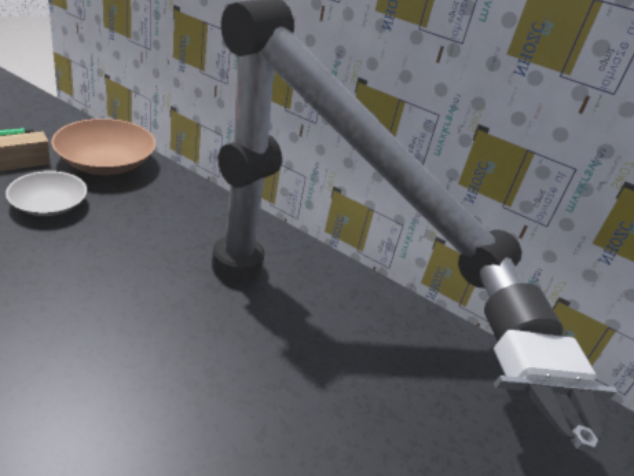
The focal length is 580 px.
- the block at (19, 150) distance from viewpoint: 34.8 inches
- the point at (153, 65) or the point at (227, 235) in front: the point at (227, 235)
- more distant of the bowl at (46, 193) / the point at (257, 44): the bowl at (46, 193)
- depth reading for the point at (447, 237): 27.2 inches
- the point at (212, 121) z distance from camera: 44.7 inches
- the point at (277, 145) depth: 27.5 inches
